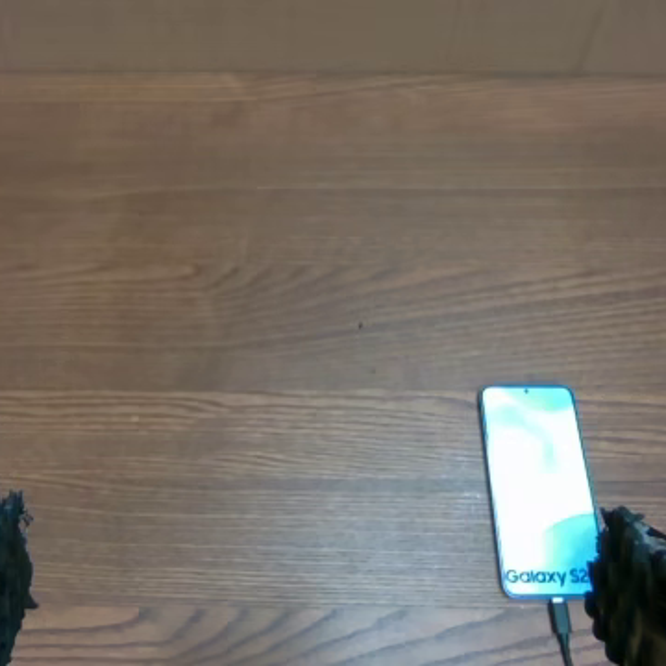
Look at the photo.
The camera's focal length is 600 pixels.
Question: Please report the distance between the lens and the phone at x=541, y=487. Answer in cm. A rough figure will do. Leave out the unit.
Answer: 45

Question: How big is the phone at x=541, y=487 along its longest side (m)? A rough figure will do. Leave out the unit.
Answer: 0.15

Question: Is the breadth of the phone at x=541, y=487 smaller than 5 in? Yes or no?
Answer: yes

